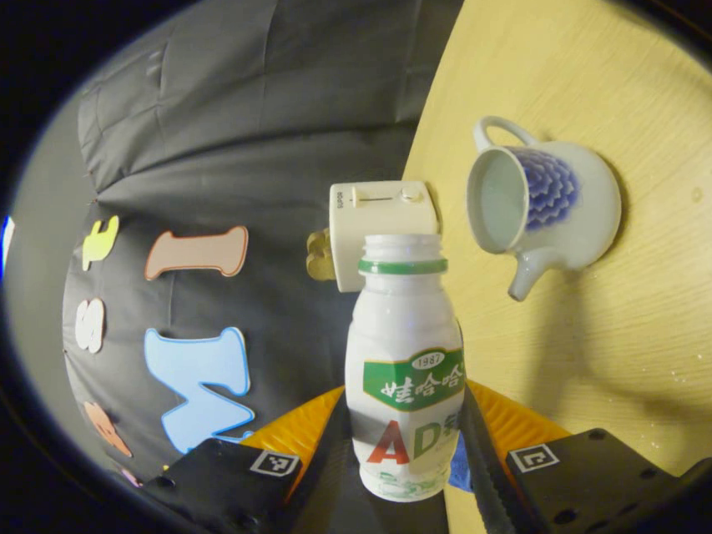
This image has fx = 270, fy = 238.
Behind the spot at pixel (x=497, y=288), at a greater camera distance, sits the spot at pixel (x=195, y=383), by 173 millimeters.
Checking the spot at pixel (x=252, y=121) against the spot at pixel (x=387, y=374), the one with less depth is the spot at pixel (x=387, y=374).
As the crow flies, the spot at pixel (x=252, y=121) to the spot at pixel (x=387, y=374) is 782 millimeters.
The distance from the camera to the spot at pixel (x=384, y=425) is 99 millimeters.
